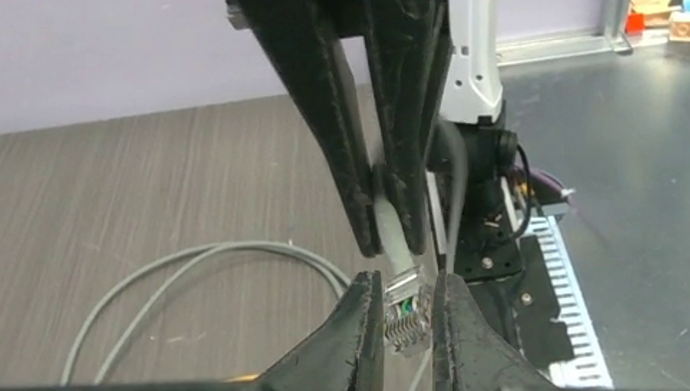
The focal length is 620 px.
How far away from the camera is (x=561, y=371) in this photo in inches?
20.51

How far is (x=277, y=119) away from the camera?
33.27 inches

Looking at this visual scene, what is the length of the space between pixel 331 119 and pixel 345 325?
7.9 centimetres

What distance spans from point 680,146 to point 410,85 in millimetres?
645

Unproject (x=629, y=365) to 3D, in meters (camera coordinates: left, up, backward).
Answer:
(-0.249, -0.150, -0.513)

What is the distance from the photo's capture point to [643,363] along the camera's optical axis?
1.680 ft

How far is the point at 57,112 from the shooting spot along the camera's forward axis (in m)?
0.933

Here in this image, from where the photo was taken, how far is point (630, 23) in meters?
0.845

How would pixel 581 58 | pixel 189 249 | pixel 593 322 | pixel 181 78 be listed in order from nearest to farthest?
pixel 593 322 < pixel 189 249 < pixel 581 58 < pixel 181 78

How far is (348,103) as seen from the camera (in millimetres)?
172

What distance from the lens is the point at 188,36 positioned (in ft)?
2.797

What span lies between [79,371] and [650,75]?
75.4 centimetres

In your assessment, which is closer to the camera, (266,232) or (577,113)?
(266,232)

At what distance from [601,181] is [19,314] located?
2.114 ft

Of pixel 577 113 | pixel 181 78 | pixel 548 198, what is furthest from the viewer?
pixel 181 78

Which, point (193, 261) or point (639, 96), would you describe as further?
point (639, 96)

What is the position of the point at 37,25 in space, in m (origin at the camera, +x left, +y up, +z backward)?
(0.390, 0.218, -0.842)

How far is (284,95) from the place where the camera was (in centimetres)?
87.9

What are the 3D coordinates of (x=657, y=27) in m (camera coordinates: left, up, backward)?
(-0.446, 0.239, -0.842)

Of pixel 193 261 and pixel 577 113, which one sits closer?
pixel 193 261

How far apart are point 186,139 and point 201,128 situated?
0.084 feet

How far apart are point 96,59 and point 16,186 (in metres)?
0.196

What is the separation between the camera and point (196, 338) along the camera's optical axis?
621mm
